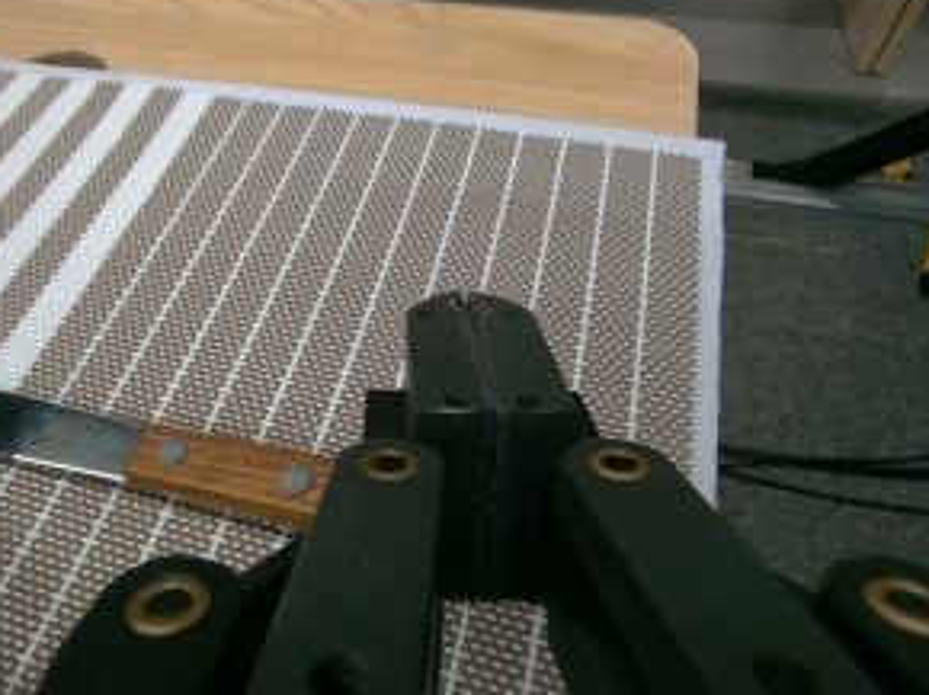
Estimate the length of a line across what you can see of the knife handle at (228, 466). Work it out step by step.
Actual size ≈ 1.4 cm
Opposite edges: (219, 508), (235, 440)
Size in pixels = √((235 − 219)² + (508 − 440)²) = 70 px
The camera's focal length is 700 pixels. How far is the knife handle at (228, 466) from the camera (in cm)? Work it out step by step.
Depth = focal length × actual size ÷ size in pixels = 700 × 1.4 ÷ 70 = 14.0 cm
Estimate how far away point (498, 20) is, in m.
0.28
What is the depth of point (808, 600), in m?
0.06
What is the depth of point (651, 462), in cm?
6.9
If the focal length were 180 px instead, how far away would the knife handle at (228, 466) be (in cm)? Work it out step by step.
Depth = focal length × actual size ÷ size in pixels = 180 × 1.4 ÷ 70 = 3.6 cm
